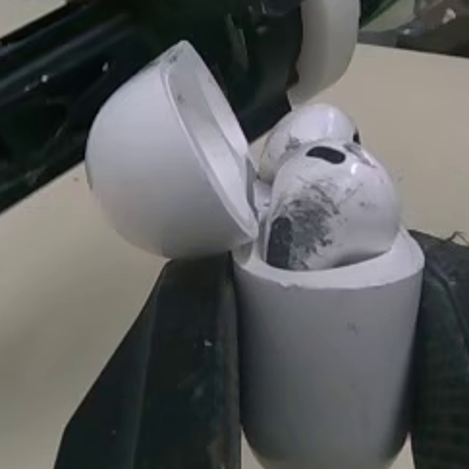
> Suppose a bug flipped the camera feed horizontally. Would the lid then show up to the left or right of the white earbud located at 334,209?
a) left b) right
b
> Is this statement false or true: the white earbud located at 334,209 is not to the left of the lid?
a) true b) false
a
